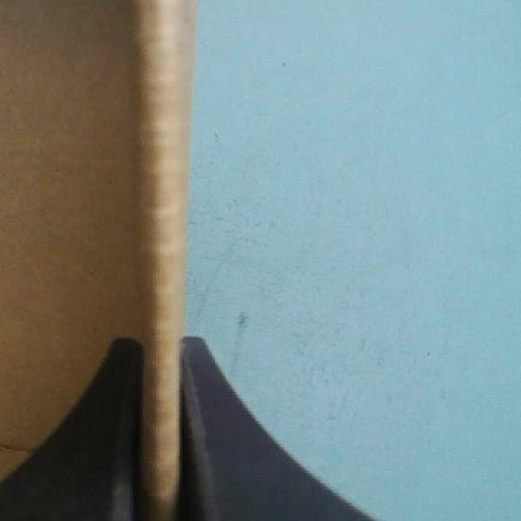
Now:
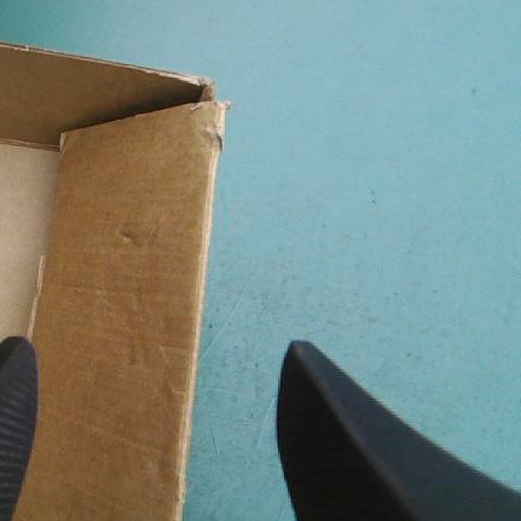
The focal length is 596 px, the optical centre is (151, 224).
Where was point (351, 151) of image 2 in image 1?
[198, 108]
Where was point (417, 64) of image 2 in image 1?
[241, 50]
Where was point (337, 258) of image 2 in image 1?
[192, 178]
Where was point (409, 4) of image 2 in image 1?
[233, 13]
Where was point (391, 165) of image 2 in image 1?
[227, 115]
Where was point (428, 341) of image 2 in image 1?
[260, 229]
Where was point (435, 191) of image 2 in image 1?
[259, 130]
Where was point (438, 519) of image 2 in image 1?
on the gripper
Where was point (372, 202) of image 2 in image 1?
[215, 140]
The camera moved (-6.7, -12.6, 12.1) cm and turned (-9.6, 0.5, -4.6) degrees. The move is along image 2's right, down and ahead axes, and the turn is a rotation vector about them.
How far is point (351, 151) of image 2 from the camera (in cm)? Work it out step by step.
Match in image 1: (198, 108)
Lens distortion: small
Without the rotation = (198, 108) rotated by (9.6, -0.5, 4.6) degrees = (209, 4)
Shift in y = 4 - 151 = -147 px
Pixels from centre = 4 - 224 = -220 px
Depth = (focal length · move down - pixels from centre · move ahead) / shift = (596 · (-12.6) - (-220) · 12.1) / (-147) = (-7509.6 - (-2662)) / (-147) = -4847.6 / (-147) = 33.0 cm
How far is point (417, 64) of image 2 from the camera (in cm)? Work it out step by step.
Match in image 1: (241, 50)
Lens distortion: small
Without the rotation = (241, 50) rotated by (9.6, -0.5, 4.6) degrees = (260, -56)
Shift in x = 260 - 417 = -157 px
Pixels from centre = 260 - 151 = 109 px
Depth = (focal length · move right - pixels from centre · move ahead) / shift = (596 · (-6.7) - 109 · 12.1) / (-157) = (-3993.2 - 1318.9) / (-157) = -5312.1 / (-157) = 33.8 cm
